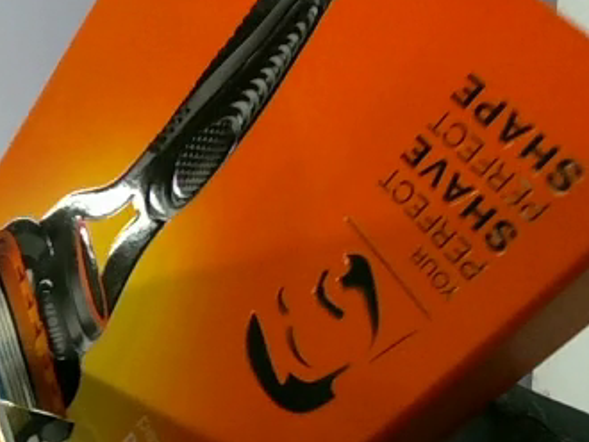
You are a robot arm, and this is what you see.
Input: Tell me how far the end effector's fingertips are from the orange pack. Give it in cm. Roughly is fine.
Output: 6 cm
